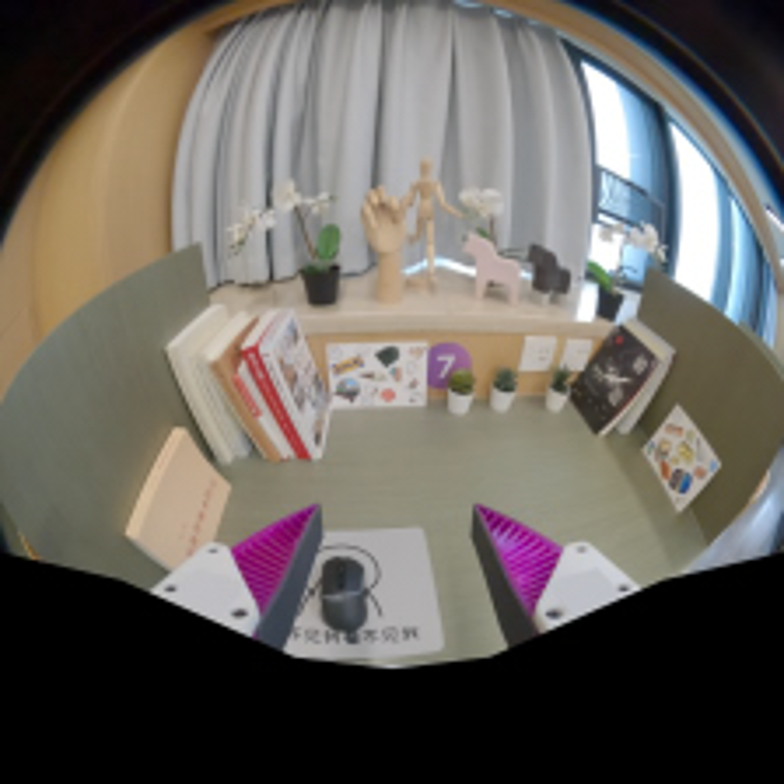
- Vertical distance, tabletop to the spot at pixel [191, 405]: 14.5 cm
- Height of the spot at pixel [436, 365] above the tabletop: 9.0 cm
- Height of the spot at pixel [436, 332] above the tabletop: 16.6 cm
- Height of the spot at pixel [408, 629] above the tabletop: 0.0 cm
